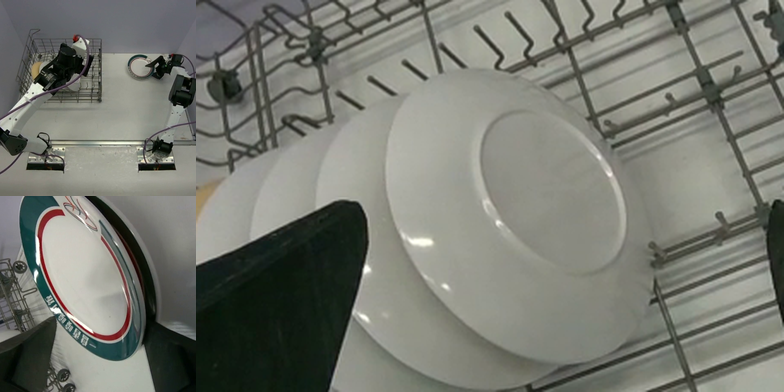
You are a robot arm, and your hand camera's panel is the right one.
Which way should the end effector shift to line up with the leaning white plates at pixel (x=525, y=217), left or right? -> left
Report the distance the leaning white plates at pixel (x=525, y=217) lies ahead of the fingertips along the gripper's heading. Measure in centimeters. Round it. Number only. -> 11
